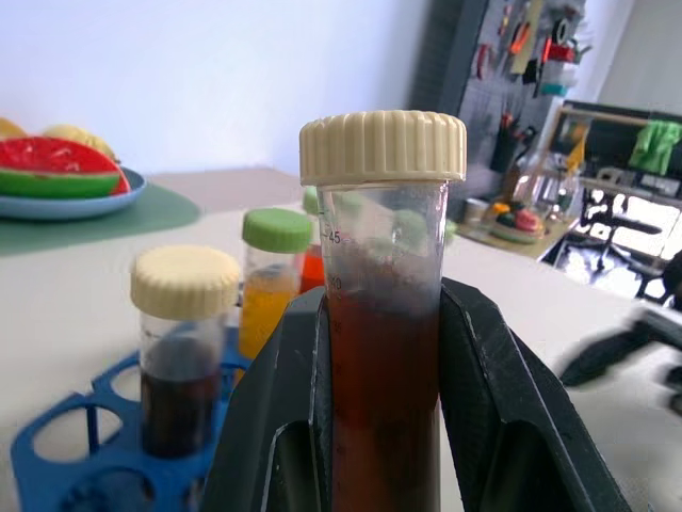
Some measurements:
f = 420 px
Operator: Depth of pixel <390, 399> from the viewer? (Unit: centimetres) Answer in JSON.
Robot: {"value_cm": 8.3}
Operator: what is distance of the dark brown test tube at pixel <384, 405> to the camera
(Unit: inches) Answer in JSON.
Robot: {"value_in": 3.3}
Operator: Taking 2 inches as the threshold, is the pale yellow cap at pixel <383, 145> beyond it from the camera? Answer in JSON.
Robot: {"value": true}
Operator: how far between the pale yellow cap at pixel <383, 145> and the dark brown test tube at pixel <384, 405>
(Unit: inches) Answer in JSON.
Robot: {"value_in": 2.0}
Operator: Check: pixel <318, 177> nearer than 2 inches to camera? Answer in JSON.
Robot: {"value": false}
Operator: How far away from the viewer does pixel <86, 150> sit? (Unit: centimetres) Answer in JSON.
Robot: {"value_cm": 47.3}
